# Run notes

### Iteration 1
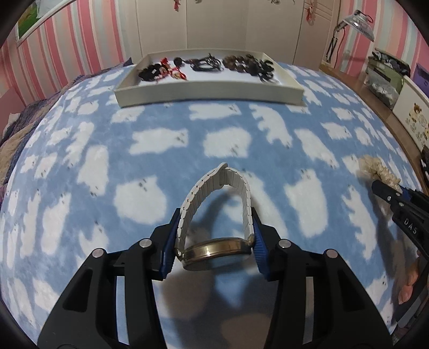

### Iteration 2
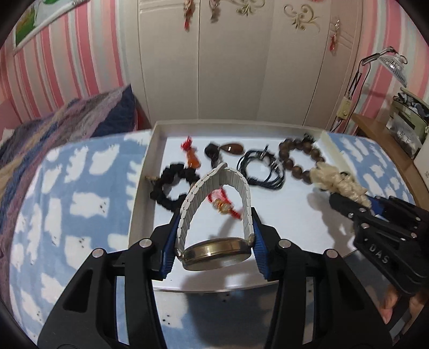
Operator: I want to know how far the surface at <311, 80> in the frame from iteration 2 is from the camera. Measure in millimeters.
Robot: 858 millimetres
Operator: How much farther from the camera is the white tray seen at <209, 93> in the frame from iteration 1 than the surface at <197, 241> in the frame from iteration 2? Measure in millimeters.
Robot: 68 millimetres
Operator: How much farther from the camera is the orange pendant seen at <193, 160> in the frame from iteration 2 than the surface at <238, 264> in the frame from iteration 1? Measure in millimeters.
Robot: 121 millimetres
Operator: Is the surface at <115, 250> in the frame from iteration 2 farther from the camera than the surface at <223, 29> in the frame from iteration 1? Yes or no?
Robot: no
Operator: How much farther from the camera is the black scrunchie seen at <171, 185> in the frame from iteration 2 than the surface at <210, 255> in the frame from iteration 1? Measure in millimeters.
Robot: 138 millimetres
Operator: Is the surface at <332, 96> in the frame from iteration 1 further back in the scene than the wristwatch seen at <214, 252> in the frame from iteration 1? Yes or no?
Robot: yes
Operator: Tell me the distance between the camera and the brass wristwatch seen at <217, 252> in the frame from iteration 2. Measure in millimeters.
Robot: 79 millimetres
